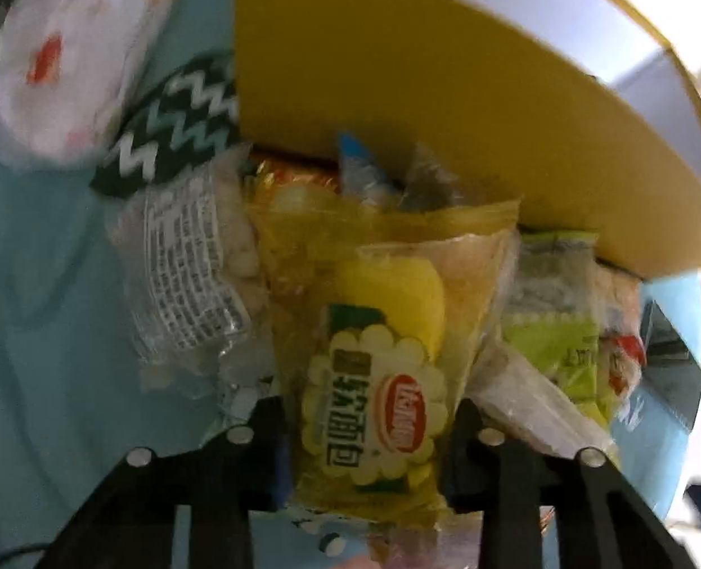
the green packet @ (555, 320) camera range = 156 mm
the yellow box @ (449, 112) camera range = 108 mm
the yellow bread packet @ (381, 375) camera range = 83 mm
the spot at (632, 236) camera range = 150 mm
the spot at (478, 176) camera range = 142 mm
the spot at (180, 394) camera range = 143 mm
